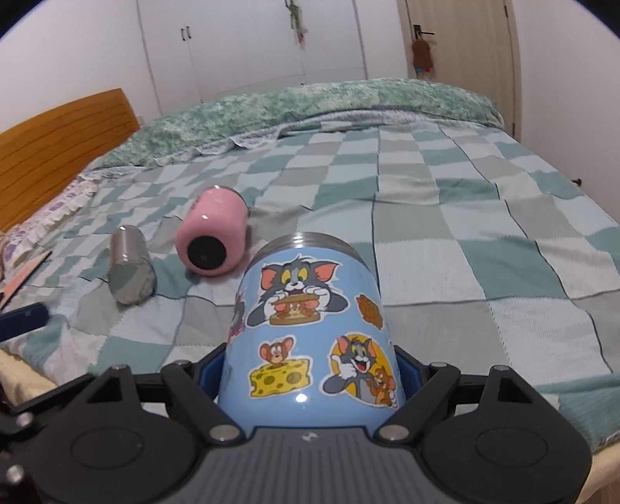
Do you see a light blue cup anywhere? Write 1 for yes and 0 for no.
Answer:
1
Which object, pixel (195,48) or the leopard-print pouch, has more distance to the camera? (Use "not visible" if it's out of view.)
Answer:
not visible
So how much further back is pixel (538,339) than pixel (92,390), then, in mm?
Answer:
117
